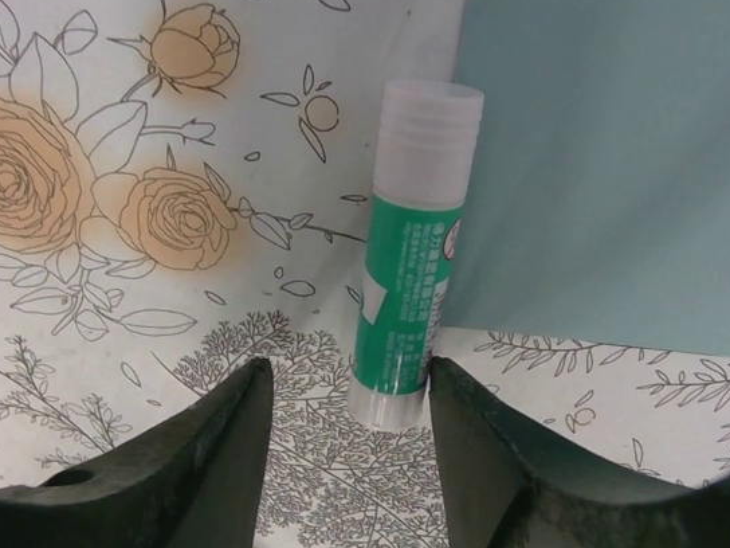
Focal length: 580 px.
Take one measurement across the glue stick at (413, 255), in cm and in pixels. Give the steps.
Actual size ≈ 1.9 cm
Edges: (367, 249), (452, 261)
Size in pixels = √((452 - 367)² + (261 - 249)²) = 86 px
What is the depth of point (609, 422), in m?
0.166
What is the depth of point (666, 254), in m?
0.139
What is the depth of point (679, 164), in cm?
12.8
